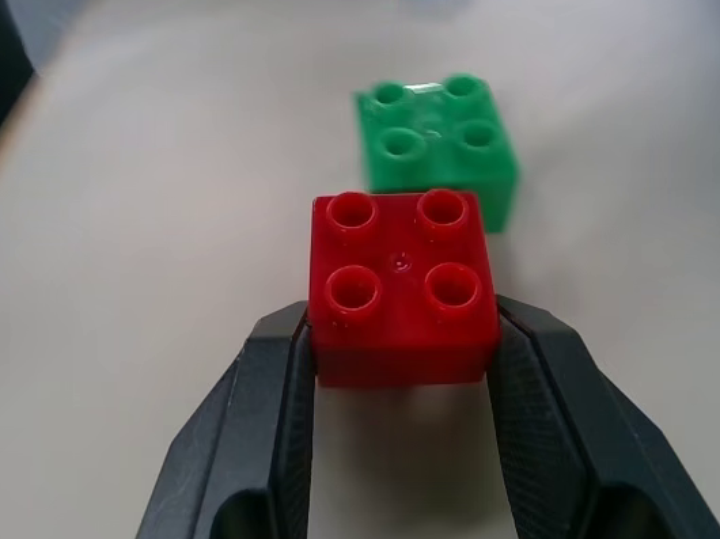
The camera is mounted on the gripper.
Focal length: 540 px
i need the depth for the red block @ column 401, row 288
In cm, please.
Maybe 8.7 cm.

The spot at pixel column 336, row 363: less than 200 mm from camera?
Yes

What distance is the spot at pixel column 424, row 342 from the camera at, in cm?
8.2 cm.

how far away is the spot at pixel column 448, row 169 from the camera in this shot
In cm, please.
11.1 cm, roughly.

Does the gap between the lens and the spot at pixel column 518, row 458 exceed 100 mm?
No

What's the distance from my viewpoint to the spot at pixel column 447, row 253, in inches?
3.5 in.

